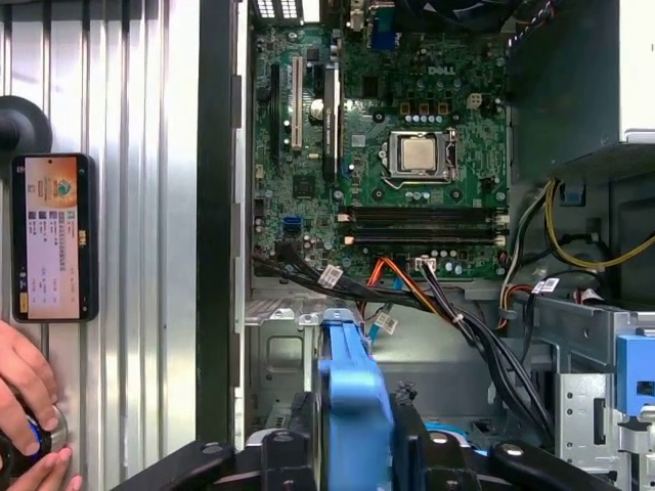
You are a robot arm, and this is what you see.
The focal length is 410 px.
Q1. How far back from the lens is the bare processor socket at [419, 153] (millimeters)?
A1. Looks like 385 millimeters.

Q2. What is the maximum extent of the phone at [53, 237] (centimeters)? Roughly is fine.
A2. About 16 centimeters, I think.

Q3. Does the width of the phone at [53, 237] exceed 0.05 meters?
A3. Yep.

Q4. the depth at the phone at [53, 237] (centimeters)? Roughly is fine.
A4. I'd estimate 39 centimeters.

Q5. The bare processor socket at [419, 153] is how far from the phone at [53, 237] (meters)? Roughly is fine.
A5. ~0.36 meters

